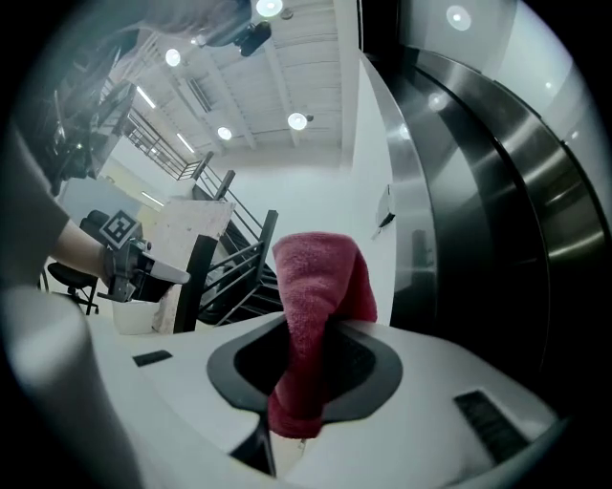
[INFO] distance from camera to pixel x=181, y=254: 1.42 m
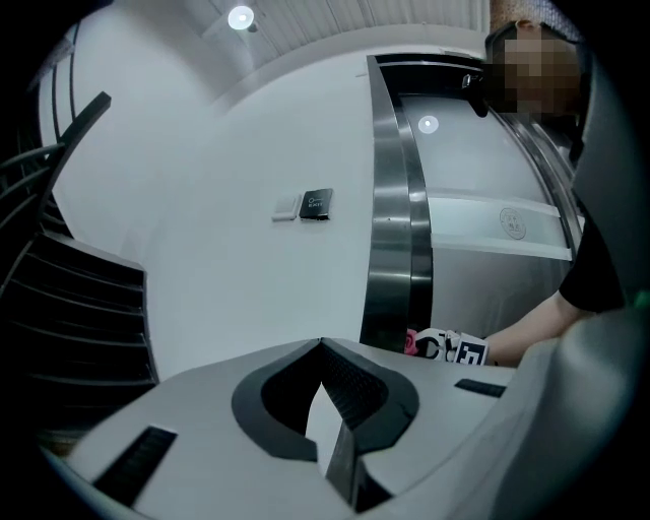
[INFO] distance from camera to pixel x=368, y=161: 0.39 m
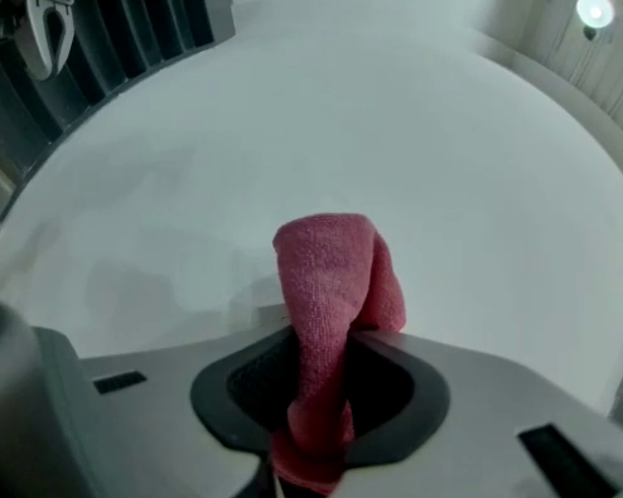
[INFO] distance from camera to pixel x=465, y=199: 0.15 m
